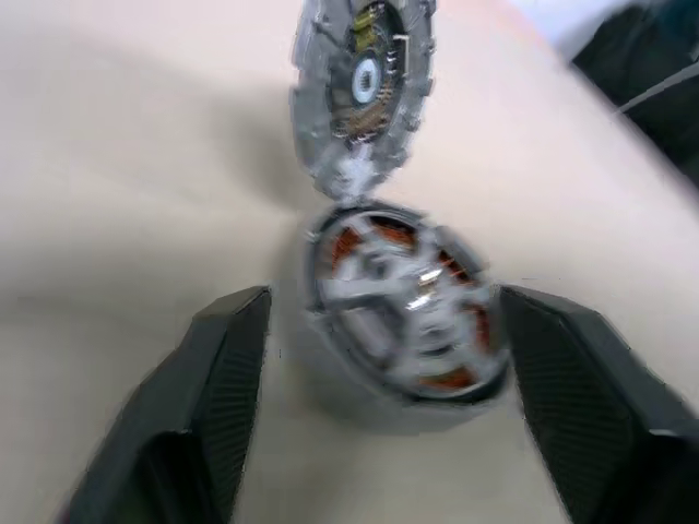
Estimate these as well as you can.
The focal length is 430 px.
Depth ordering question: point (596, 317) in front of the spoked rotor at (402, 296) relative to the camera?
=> yes
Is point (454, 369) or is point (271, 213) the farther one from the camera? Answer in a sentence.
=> Comparing point (454, 369) with point (271, 213), the object at greater depth is point (271, 213).
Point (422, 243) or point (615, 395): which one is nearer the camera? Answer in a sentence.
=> In the depth comparison of point (422, 243) and point (615, 395), the closer one is point (615, 395).
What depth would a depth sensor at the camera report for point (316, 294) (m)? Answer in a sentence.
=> The distance from the camera to point (316, 294) is 0.141 m.
